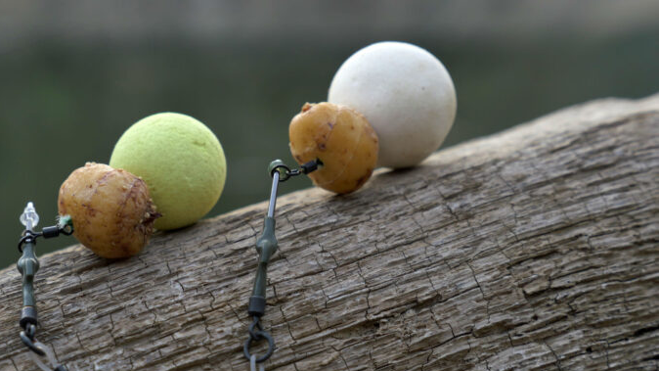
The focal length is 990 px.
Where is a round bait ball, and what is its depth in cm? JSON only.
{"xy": [398, 99], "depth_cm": 12.8}
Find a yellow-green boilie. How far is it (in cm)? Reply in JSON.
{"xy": [174, 165], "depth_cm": 12.0}
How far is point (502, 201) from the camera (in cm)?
12.6
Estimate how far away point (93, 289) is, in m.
0.114
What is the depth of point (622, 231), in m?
0.123
